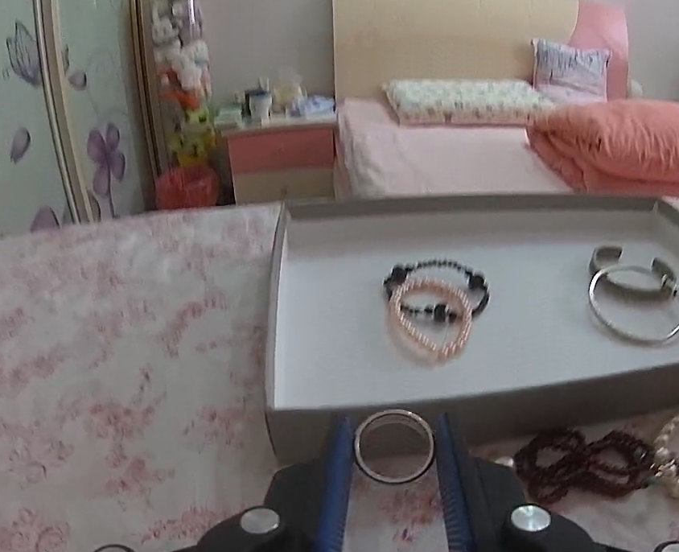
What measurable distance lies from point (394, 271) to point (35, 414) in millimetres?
237

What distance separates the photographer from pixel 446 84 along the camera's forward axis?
6.502 feet

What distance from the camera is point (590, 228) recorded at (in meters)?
0.371

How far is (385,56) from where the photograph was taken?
204.7cm

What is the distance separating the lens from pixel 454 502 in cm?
8.2

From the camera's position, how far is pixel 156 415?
9.04 inches

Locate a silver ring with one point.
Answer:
(395, 458)

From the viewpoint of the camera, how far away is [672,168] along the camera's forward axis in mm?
1074

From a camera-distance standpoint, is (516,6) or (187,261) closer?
(187,261)

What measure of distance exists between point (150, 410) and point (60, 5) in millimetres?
1576

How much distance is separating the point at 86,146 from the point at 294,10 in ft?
3.573

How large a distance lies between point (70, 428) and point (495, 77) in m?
2.295

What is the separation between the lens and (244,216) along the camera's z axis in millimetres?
432

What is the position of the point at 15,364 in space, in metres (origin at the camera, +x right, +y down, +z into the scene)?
(-0.212, 0.052, 0.267)

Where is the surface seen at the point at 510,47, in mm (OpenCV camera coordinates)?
(765, -1082, 2033)

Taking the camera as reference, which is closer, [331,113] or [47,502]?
[47,502]

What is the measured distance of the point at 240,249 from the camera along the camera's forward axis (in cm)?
37.9
